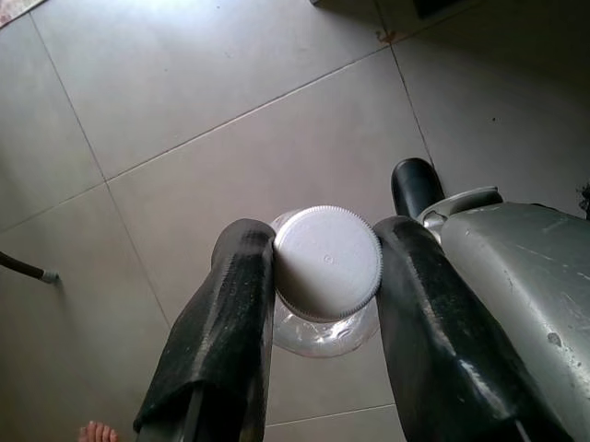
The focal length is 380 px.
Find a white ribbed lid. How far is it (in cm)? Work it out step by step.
Position in the image: (326, 249)
Edge pixels: (327, 206), (327, 320)
Span in pixels = 320 - 206 = 114 px
Physical span ≈ 2.7 cm
Distance from the camera = focal length * physical span / span in pixels = 380 * 2.7 / 114 = 9.0 cm
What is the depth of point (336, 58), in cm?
58.2
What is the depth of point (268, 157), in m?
0.640
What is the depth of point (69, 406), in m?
0.906
